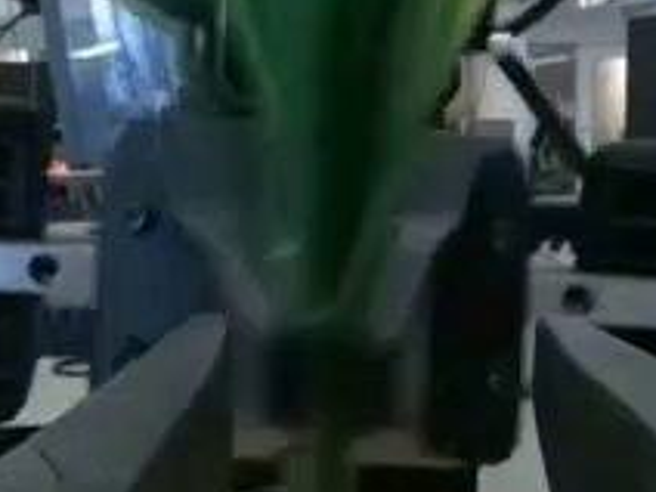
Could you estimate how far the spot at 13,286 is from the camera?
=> About 18.2 cm from the camera.
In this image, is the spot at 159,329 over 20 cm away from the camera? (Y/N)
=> N
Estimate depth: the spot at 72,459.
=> Its depth is about 7.2 cm.
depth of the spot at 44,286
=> Somewhere near 18.4 cm.
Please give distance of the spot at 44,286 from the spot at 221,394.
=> About 10.2 cm.
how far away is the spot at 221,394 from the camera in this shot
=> About 9.1 cm from the camera.
